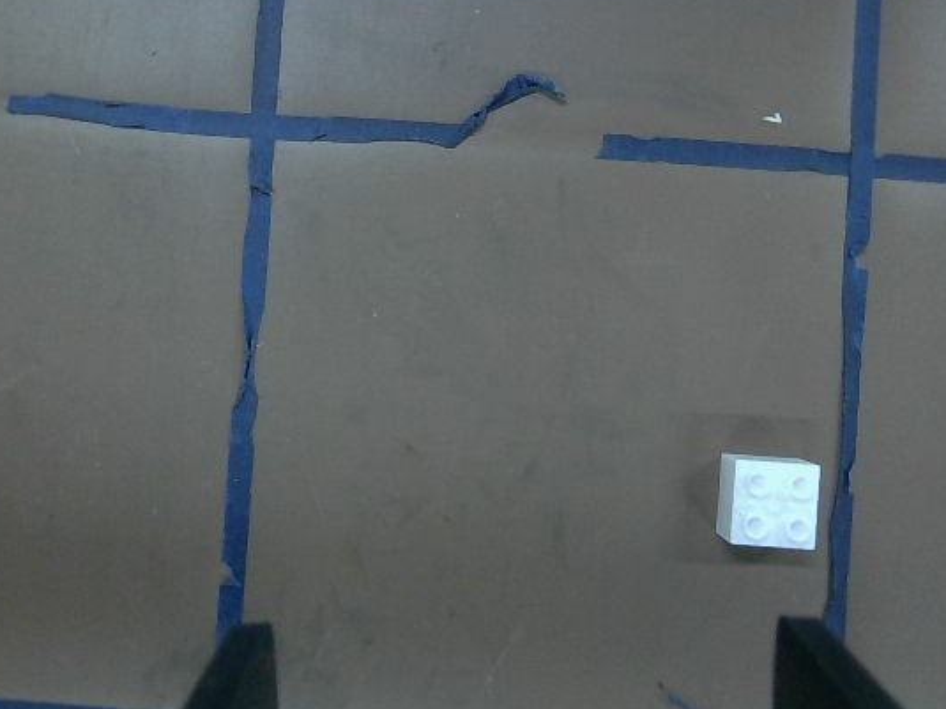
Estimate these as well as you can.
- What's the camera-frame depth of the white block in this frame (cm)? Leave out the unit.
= 30
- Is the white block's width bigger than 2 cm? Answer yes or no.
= Yes.
